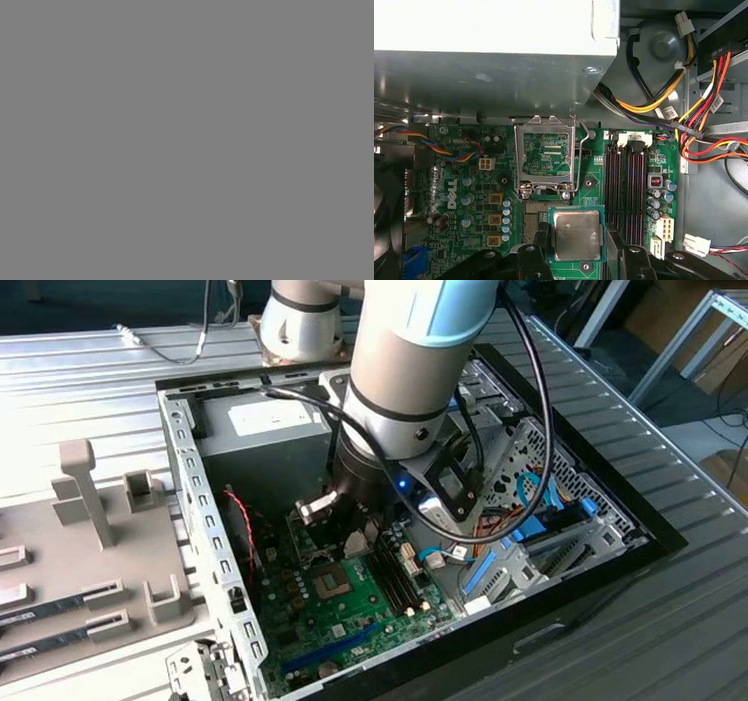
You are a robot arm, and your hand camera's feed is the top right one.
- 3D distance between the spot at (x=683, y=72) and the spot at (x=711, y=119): 3 inches
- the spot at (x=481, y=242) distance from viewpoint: 8 inches
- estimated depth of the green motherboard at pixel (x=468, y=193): 8 inches
